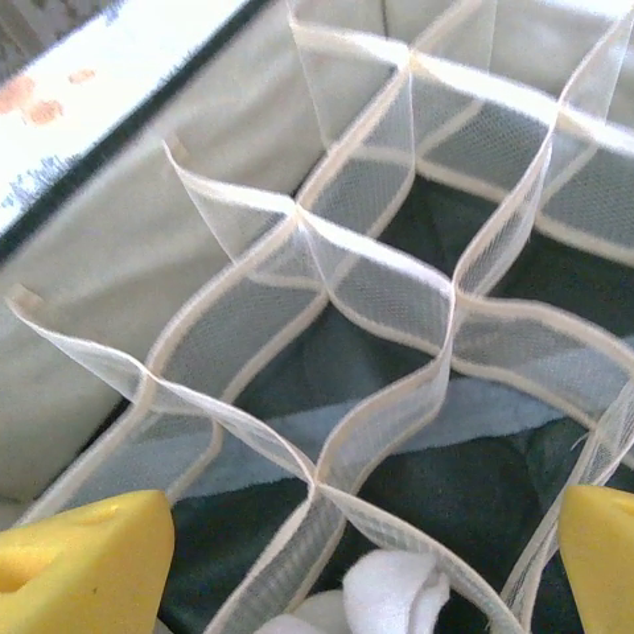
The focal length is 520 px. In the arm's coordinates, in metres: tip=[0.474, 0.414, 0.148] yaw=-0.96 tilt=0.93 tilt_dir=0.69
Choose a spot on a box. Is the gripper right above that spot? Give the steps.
Box: pixel (91, 291)
Spot straight below the gripper: (397, 553)
Gap right in the picture ~ -0.111 m
Gap up in the picture ~ 0.091 m
Picture right, in the arm's axes = (cos(yaw), sin(yaw)) = (cos(-0.96), sin(-0.96)) = (0.574, -0.819)
Picture up, in the arm's axes = (-sin(yaw), cos(yaw)) = (0.819, 0.574)
Move = gap right * picture right + gap up * picture up = -0.111 * (0.574, -0.819) + 0.091 * (0.819, 0.574) = (0.011, 0.143) m
New position = tip + move = (0.474, 0.414) + (0.011, 0.143) = (0.485, 0.557) m
Distance to move = sqrt(0.011**2 + 0.143**2) = 0.143 m
Lined up (within 0.02 m)? 0.143 >= 0.02, so no
